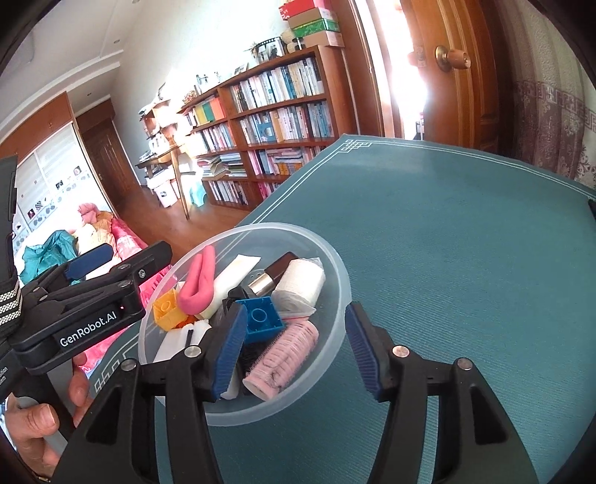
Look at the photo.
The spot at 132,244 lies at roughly 1064 millimeters from the camera.
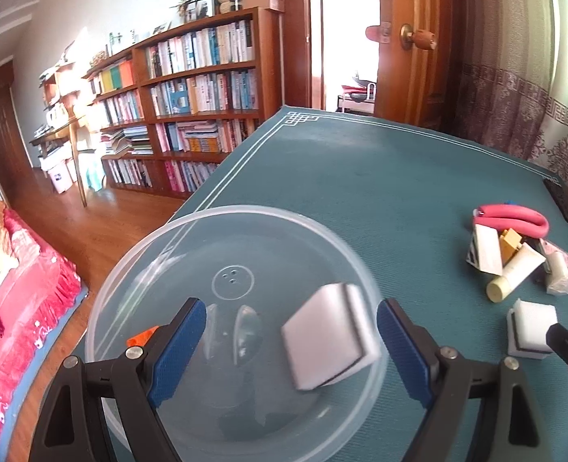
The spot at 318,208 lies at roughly 274 millimeters from the camera.
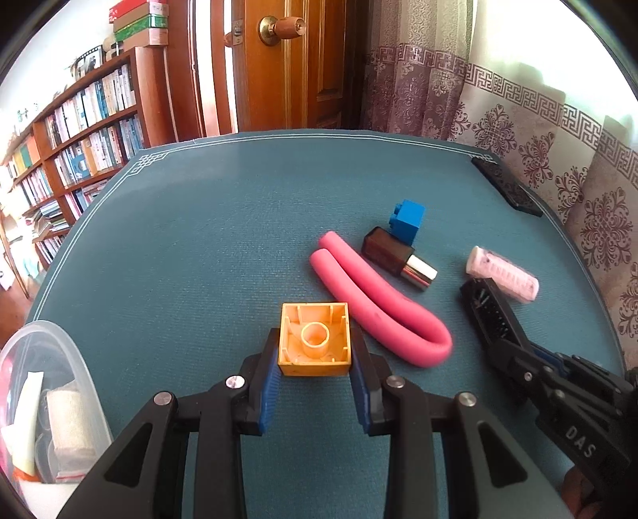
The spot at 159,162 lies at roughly 322 millimeters from the camera.
